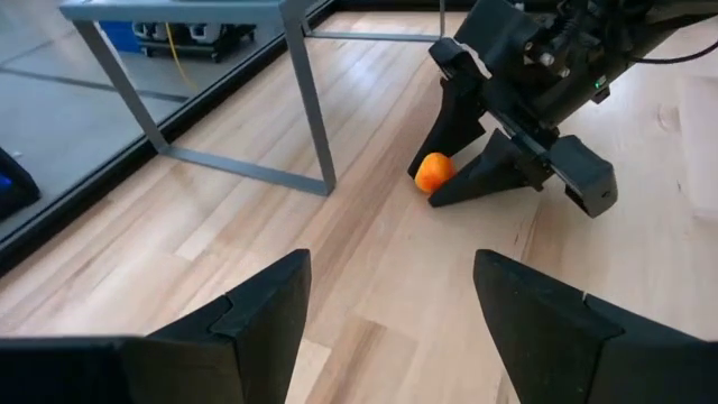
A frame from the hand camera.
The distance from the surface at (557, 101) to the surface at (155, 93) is 2948 millimetres.
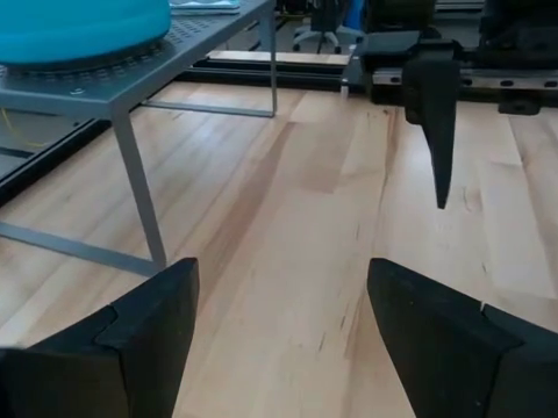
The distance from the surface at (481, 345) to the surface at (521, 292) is 273 millimetres.
